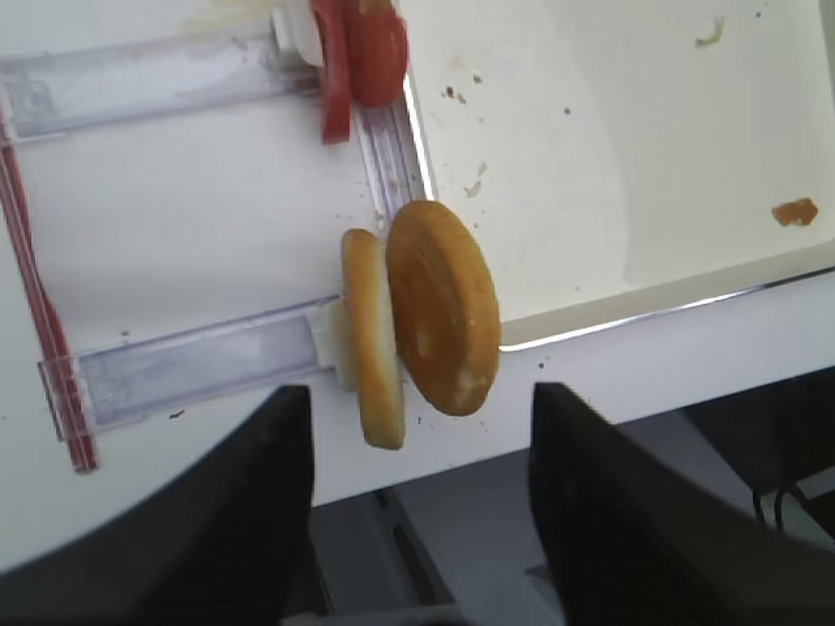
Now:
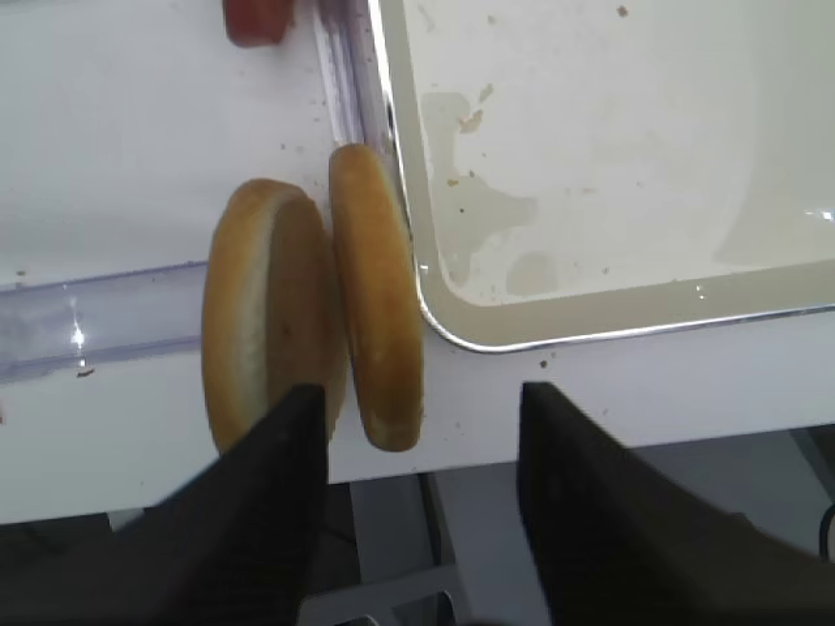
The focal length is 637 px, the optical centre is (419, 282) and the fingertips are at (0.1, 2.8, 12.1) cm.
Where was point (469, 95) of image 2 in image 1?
[470, 171]
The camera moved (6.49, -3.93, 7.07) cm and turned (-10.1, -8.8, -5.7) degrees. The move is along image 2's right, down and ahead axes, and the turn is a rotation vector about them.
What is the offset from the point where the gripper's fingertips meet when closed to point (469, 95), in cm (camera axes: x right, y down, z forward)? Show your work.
Match in image 1: (470, 171)
Lens distortion: small
Without the rotation = (470, 171) rotated by (10.1, 8.8, 5.7) degrees = (593, 57)
Parallax in x = 593 − 469 = 124 px
Pixels from centre = 593 − 419 = 174 px
Depth = (focal length × move right − pixels from centre × move ahead) ÷ parallax = (637 × 6.49 − 174 × 7.07) ÷ 124 = (4134.13 − 1230.18) ÷ 124 = 2903.95 ÷ 124 = 23.4 cm
Right of the camera = (x − centre x) × depth ÷ focal length = (469 − 419) × 23.4 ÷ 637 = 1.8 cm
Down from the camera = (y − centre y) × depth ÷ focal length = (95 − 282) × 23.4 ÷ 637 = -6.9 cm
Offset = (right, down, depth) − fingertips = (1.8, -6.9, 23.4) − (0.1, 2.8, 12.1) = (1.7, -9.7, 11.3) cm
Between the fingers? no
